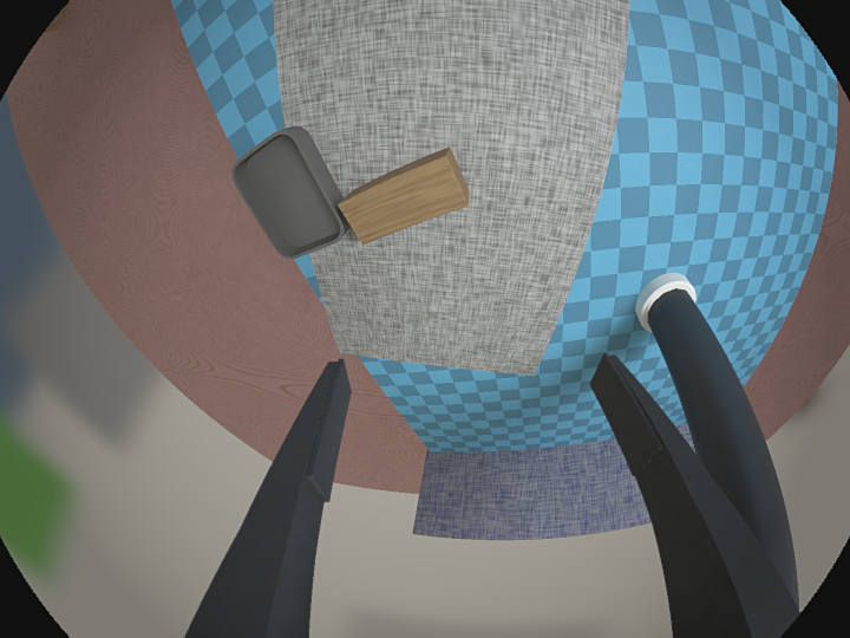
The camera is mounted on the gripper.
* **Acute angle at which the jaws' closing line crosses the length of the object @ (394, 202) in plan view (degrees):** 25
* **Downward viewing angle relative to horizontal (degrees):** 45
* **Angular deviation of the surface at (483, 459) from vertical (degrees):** 0
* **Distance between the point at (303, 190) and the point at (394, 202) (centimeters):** 12.0
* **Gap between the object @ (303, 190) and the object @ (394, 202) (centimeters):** 1.5
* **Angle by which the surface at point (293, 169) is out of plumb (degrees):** 90
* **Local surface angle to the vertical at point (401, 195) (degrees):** 90
